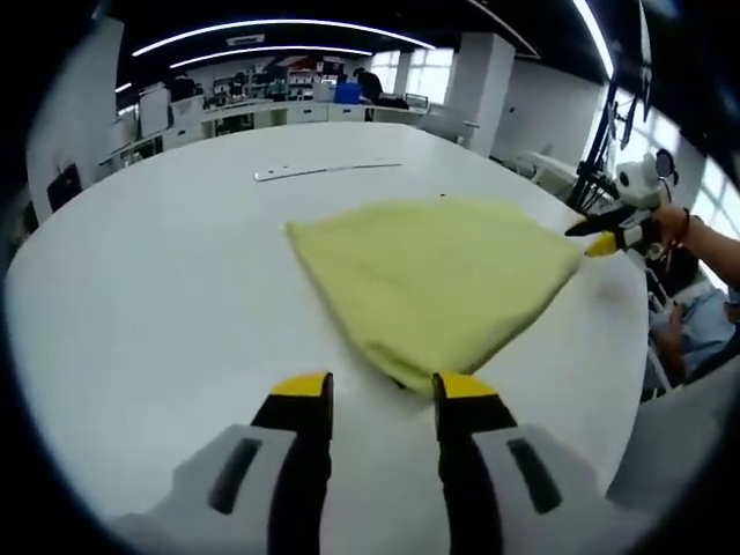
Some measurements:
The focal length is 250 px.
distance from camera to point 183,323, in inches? 5.7in.
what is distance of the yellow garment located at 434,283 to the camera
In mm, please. 211mm.
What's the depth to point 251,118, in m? 3.422m.
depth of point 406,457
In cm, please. 11.0cm.
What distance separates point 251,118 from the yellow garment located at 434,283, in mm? 4983mm.
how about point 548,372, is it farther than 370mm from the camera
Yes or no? No.
